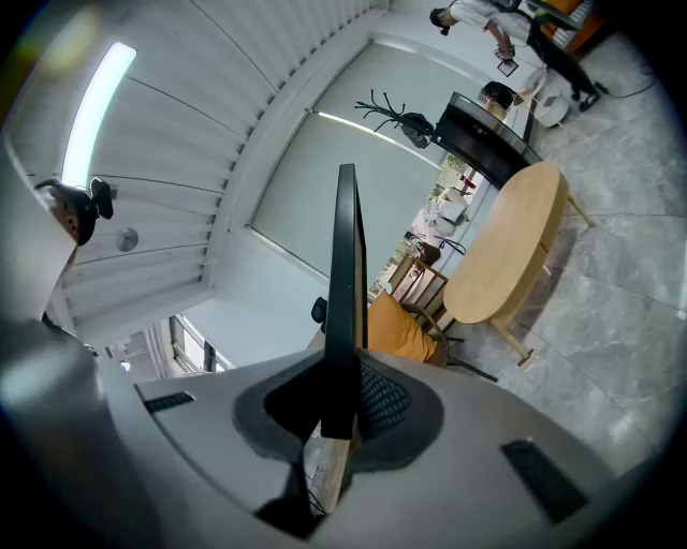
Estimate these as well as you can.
From where the picture was taken, pixel (345, 290) is about 0.10 meters away.
Pixel (324, 161) has a depth from the camera of 1.69 meters.
The range from the camera to pixel (301, 297) is 1.83 meters.
